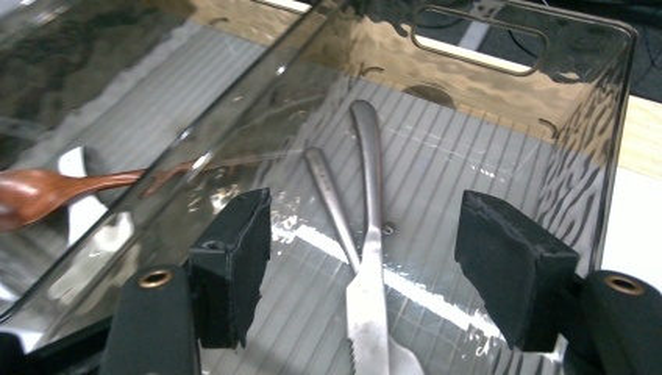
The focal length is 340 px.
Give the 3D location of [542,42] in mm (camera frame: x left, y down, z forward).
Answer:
(-126, -87, 199)

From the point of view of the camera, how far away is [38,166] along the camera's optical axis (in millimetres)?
244

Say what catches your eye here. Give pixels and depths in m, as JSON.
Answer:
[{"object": "serrated steel knife", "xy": [369, 264], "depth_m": 0.192}, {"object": "brown wooden spoon", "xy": [47, 191], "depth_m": 0.200}]

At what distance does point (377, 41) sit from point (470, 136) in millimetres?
99

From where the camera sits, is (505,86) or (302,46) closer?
(302,46)

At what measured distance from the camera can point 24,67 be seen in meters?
0.227

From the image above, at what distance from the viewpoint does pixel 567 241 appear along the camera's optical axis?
14.3 centimetres

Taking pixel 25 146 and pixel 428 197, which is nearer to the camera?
pixel 428 197

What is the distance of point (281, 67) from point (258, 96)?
22 millimetres

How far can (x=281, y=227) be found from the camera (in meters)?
0.208

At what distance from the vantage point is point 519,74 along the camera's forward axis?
22.1 cm

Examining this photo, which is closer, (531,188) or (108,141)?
(531,188)

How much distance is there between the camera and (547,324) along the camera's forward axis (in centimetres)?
7.0

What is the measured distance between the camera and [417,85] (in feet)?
0.858

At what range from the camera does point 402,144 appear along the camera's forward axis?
235 mm

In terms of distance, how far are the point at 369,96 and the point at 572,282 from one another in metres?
0.214

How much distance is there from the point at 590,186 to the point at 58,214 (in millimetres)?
299

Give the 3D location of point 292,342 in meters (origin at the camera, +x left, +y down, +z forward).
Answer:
(0.019, 0.080, 0.175)
